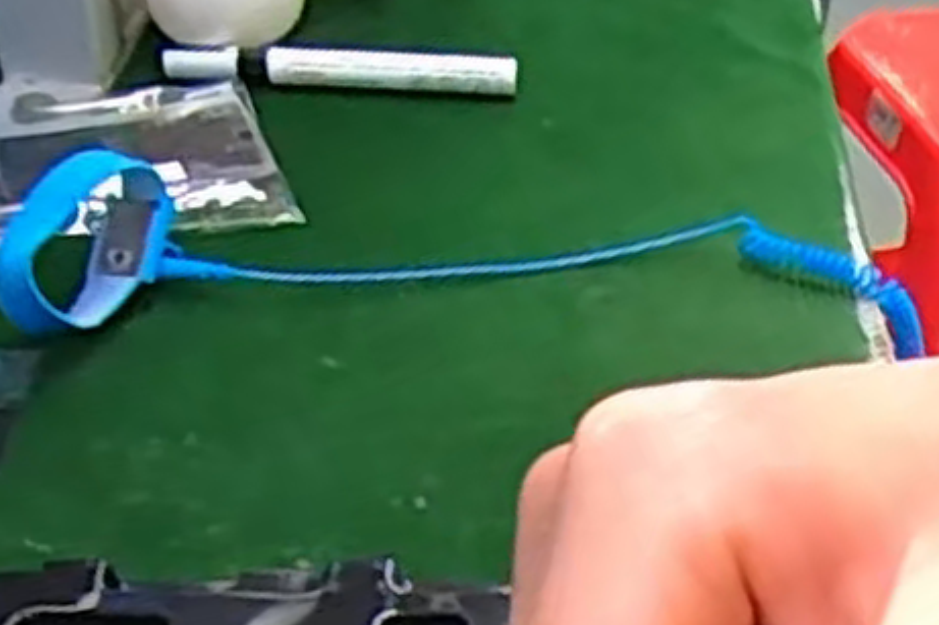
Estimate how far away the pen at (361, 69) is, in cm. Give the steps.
Edge pixels: (161, 60), (517, 75)
Physical span across the line of sight ≈ 14.7 cm
Span in pixels = √((517 − 161)² + (75 − 60)²) = 356 px
Focal length ≈ 1460 px
Depth = focal length × physical span / span in pixels = 1460 × 14.7 / 356 = 60.3 cm
